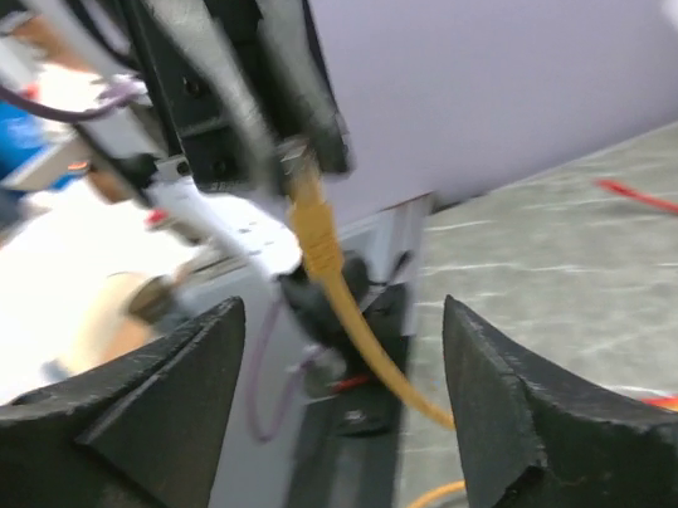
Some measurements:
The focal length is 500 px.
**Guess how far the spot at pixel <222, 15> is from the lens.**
about 0.180 metres

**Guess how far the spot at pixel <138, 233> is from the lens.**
about 1.616 metres

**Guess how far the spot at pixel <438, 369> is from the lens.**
about 0.495 metres

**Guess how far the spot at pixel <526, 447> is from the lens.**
about 0.068 metres

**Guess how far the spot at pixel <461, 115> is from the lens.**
about 0.659 metres

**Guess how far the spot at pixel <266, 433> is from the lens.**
about 0.567 metres

